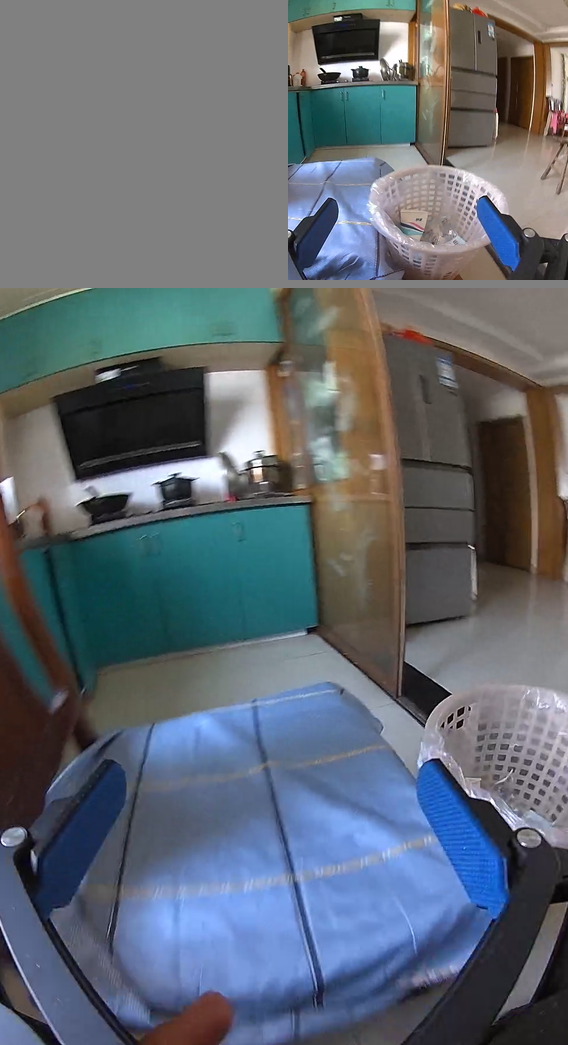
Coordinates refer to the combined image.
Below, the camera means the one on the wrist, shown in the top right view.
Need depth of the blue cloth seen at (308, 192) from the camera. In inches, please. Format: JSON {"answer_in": 13.6}
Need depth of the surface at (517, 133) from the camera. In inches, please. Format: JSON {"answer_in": 134.8}
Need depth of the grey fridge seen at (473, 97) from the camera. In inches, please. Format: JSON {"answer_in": 78.7}
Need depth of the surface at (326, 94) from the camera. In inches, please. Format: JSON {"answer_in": 63.6}
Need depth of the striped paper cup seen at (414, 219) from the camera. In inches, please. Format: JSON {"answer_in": 16.0}
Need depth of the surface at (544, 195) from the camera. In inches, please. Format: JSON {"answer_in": 44.2}
